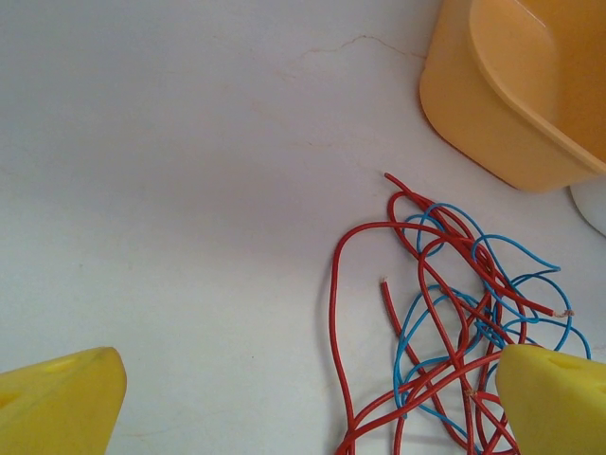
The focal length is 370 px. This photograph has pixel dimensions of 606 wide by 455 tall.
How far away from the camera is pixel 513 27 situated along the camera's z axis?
36.2 cm

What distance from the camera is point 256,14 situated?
9.46 inches

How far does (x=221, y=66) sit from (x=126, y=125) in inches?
2.66

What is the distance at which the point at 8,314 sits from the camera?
0.472 feet

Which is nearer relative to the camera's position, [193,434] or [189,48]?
[193,434]

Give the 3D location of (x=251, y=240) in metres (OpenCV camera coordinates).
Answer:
(-0.027, 0.007, 0.193)

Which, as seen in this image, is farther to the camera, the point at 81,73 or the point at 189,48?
the point at 189,48

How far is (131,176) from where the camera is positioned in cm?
17.8

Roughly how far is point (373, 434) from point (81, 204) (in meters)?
0.179

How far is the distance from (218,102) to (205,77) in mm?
17

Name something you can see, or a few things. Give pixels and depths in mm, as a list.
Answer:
- orange tray (511, 104): 214 mm

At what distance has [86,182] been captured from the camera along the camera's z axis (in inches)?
6.67

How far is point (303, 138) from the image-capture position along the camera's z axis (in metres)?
0.226

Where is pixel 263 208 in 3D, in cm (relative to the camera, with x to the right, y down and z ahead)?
(-2.2, -1.0, 20.1)

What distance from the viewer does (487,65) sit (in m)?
0.212

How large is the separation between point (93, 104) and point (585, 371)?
0.212m

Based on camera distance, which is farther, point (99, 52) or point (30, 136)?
point (99, 52)

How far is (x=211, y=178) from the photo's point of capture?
19.4 cm
